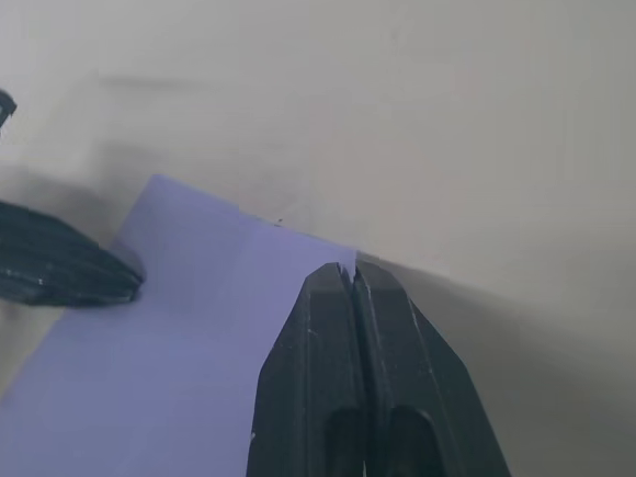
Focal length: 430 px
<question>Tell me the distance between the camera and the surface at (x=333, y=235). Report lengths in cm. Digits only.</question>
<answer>12.3</answer>
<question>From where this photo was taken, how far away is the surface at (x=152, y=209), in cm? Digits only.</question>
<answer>16.3</answer>
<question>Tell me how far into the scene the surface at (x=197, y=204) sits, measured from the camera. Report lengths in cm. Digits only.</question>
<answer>15.2</answer>
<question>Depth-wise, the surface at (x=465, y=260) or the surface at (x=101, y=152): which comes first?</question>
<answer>surface at (x=465, y=260)</answer>
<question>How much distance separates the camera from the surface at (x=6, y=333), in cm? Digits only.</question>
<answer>17.5</answer>
